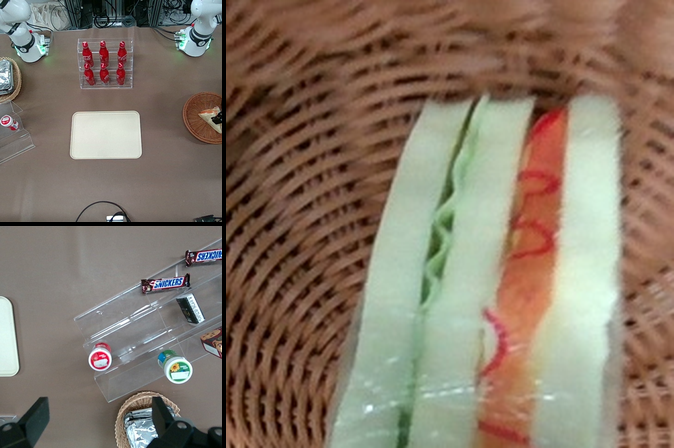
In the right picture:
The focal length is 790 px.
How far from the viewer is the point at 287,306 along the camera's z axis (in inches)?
8.80

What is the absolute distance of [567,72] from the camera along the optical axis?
203 mm

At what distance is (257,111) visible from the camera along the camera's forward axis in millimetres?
215

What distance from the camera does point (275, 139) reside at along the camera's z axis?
0.215m

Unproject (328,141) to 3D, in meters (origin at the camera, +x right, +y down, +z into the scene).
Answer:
(-0.032, -0.021, 0.212)

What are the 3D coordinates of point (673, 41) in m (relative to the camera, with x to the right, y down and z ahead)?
(0.050, -0.040, 0.186)

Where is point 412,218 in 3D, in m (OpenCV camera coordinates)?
(-0.008, -0.001, 0.176)

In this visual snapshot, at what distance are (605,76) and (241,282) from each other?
11.3 centimetres

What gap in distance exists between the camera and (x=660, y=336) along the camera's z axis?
21.1 cm

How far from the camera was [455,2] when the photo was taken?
19.2 cm

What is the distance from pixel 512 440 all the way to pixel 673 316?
83 mm

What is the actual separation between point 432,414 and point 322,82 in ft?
0.330

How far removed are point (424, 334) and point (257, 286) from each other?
8.2cm

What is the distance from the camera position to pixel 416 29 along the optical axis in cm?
20.1

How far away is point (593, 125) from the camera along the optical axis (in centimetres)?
18.4

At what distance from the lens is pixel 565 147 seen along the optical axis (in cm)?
18.2

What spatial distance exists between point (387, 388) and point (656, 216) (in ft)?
0.294

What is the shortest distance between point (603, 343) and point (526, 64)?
0.260 feet
